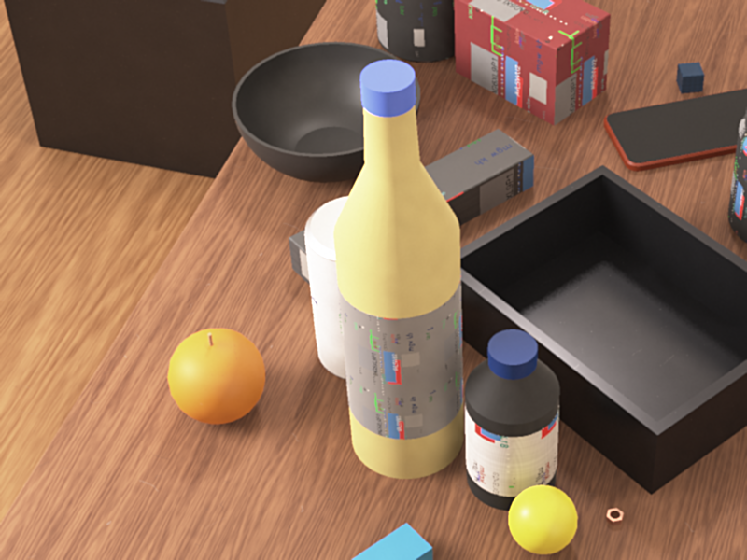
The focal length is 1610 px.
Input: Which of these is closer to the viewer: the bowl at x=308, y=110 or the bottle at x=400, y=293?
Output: The bottle is closer to the camera.
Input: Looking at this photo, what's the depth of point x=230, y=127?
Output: Estimated at 2.67 m.
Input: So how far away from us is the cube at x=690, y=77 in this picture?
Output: The depth is 1.34 m.
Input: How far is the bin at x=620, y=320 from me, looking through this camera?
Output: That's 1.16 m.
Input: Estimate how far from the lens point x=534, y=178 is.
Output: 1.28 m.
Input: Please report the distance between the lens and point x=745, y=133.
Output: Roughly 1.16 m from the viewpoint.
